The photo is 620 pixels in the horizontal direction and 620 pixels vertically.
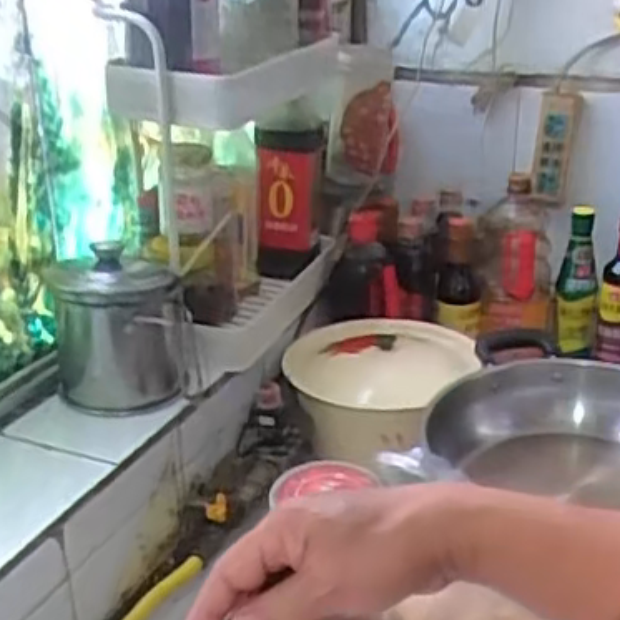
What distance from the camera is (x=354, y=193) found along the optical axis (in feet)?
4.483

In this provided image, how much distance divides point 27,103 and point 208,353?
30.7 cm

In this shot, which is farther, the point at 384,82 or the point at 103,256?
the point at 384,82

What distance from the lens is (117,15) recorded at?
1.006 meters

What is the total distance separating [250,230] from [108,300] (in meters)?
0.331

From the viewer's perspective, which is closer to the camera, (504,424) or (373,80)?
(504,424)

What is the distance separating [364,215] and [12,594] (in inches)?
26.69

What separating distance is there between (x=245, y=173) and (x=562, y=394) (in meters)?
0.478

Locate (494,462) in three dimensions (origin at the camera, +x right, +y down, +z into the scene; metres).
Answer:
(0.208, 0.172, 1.085)

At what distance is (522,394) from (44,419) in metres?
0.526

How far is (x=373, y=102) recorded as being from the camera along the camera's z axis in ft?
4.514

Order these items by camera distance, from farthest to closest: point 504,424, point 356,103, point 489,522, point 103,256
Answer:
1. point 356,103
2. point 504,424
3. point 103,256
4. point 489,522

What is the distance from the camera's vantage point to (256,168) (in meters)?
1.264

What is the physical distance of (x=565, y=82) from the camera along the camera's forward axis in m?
1.389

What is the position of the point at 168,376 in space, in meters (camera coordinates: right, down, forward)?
(-0.146, 0.069, 1.022)

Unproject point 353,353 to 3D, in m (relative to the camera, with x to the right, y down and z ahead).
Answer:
(0.053, 0.053, 1.195)

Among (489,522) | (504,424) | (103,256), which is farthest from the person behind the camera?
(504,424)

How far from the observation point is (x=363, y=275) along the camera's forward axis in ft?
4.321

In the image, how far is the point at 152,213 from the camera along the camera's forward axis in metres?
1.119

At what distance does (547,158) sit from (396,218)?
24.2cm

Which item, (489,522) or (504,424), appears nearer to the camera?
(489,522)

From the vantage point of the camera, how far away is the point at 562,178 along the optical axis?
139.5cm

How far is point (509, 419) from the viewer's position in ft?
3.650
